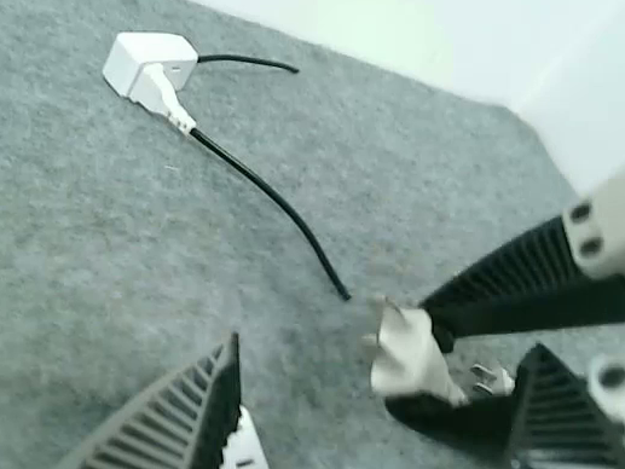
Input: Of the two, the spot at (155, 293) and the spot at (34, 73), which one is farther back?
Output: The spot at (34, 73), I'd say.
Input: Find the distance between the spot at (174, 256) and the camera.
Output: Roughly 24.8cm from the viewpoint.
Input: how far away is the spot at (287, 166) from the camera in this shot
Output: The spot at (287, 166) sits about 35.5cm away.
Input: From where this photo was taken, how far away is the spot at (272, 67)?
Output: The depth is 43.9cm.
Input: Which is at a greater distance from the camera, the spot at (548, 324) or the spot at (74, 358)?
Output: The spot at (74, 358) is further away.
